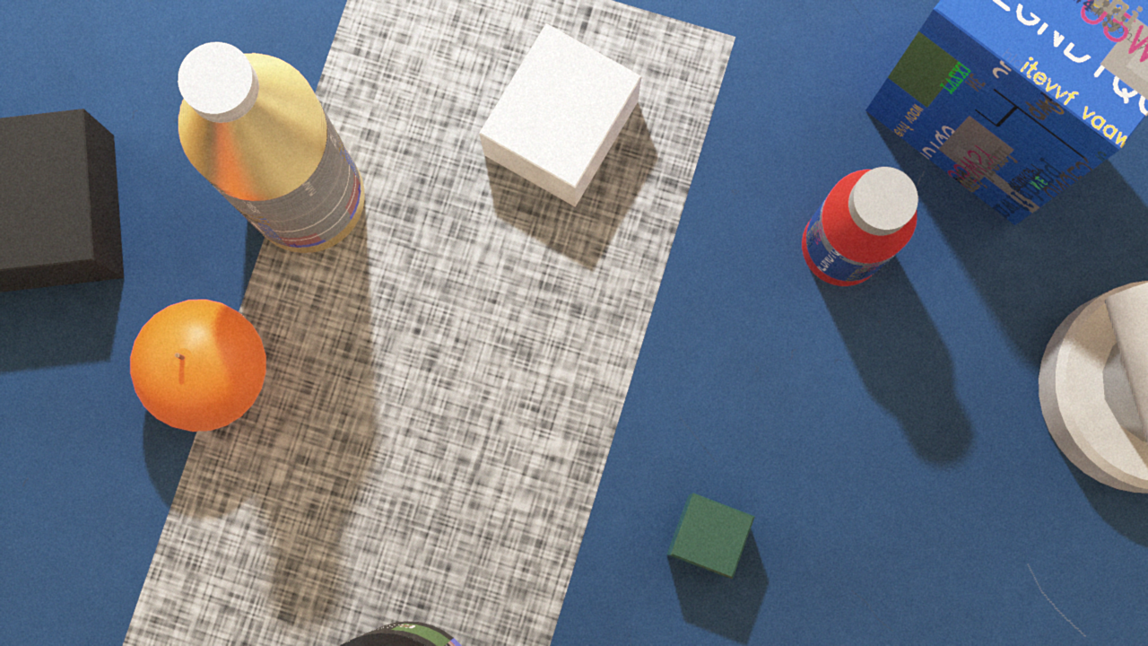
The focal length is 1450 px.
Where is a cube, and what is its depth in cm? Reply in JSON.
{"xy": [710, 536], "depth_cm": 72.5}
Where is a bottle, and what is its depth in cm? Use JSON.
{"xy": [860, 225], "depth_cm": 68.2}
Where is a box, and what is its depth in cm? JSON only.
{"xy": [1020, 93], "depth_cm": 65.2}
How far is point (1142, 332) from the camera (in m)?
0.655
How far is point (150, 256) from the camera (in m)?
0.781
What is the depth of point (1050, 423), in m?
0.756
